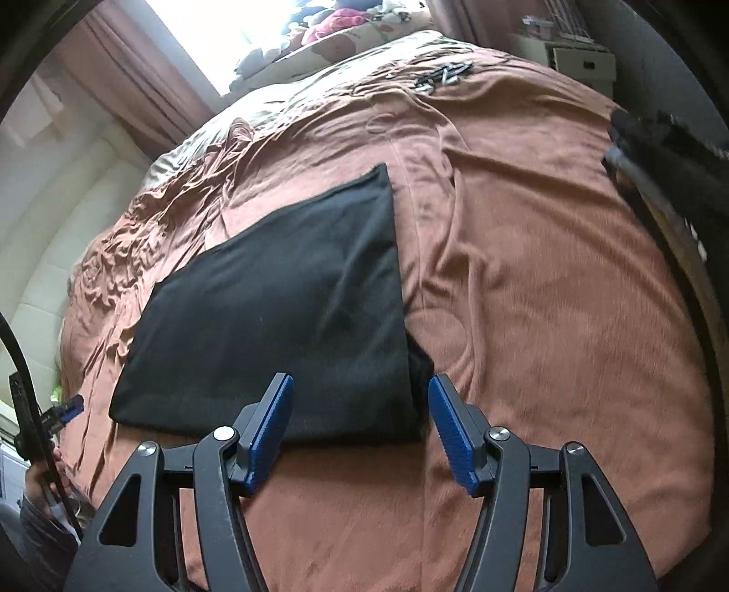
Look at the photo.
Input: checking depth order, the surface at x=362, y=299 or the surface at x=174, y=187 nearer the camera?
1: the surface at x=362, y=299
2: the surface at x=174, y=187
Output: 1
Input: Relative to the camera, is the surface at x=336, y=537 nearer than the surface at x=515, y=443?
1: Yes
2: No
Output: 2
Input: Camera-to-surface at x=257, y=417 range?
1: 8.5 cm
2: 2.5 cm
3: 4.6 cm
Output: 1
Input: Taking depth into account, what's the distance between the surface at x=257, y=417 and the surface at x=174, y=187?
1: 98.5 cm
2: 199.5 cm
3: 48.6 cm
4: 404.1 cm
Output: 1
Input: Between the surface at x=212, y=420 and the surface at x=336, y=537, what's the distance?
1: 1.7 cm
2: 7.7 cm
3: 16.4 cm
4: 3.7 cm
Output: 3
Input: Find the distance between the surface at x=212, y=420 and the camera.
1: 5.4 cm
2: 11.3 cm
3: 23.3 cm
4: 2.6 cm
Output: 3
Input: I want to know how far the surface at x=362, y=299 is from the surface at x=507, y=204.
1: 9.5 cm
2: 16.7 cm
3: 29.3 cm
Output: 2
